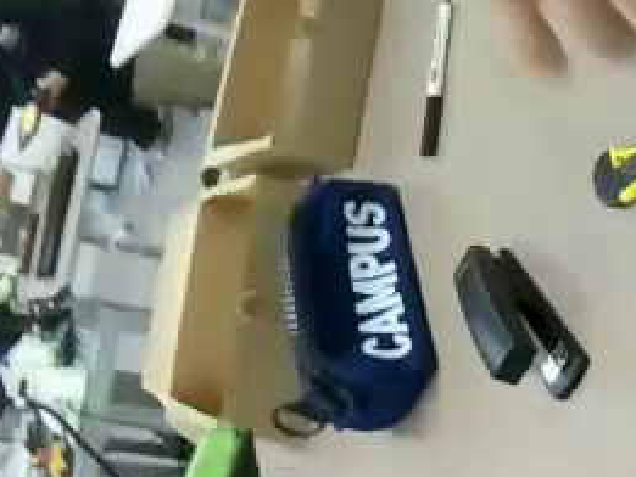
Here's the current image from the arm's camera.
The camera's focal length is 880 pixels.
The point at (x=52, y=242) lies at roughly 261 cm from the camera.
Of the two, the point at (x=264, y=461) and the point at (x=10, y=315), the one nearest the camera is the point at (x=264, y=461).
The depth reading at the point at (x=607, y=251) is 49 cm.
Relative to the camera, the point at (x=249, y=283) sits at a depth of 79 cm.
